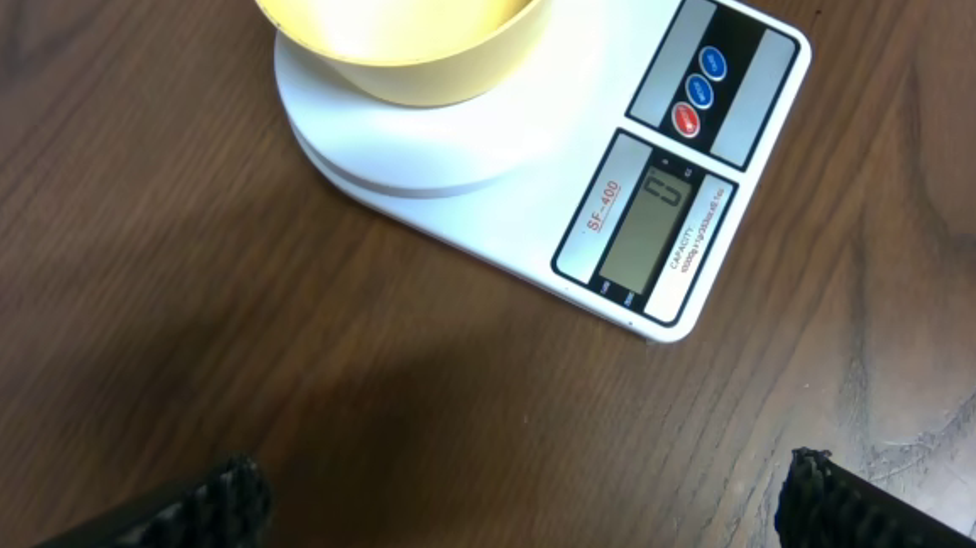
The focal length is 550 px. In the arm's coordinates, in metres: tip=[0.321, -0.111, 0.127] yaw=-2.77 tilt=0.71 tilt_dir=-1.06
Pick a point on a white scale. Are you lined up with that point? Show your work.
White scale: pixel (582, 175)
Going straight down, the gripper lands at: (564, 456)
Error right in the image ~ 0.009 m
Error up in the image ~ 0.112 m
Image right, in the arm's axes = (cos(yaw), sin(yaw)) = (cos(-2.77), sin(-2.77)) = (-0.932, -0.363)
Image up, in the arm's axes = (-sin(yaw), cos(yaw)) = (0.363, -0.932)
Move = error right * image right + error up * image up = 0.009 * (-0.932, -0.363) + 0.112 * (0.363, -0.932) = (0.032, -0.108) m
Target = tip + move = (0.321, -0.111) + (0.032, -0.108) = (0.353, -0.219) m
Distance to move = sqrt(0.032**2 + (-0.108)**2) = 0.113 m
Lined up (within 0.02 m)? 0.113 >= 0.02, so no
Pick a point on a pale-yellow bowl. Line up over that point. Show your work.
Pale-yellow bowl: pixel (406, 31)
Going straight down, the gripper lands at: (564, 456)
Error right in the image ~ -0.061 m
Error up in the image ~ 0.166 m
Image right, in the arm's axes = (cos(yaw), sin(yaw)) = (cos(-2.77), sin(-2.77)) = (-0.932, -0.363)
Image up, in the arm's axes = (-sin(yaw), cos(yaw)) = (0.363, -0.932)
Move = error right * image right + error up * image up = -0.061 * (-0.932, -0.363) + 0.166 * (0.363, -0.932) = (0.117, -0.133) m
Target = tip + move = (0.321, -0.111) + (0.117, -0.133) = (0.438, -0.244) m
Distance to move = sqrt(0.117**2 + (-0.133)**2) = 0.177 m
Lined up to begin with (within 0.02 m)? 0.177 >= 0.02, so no
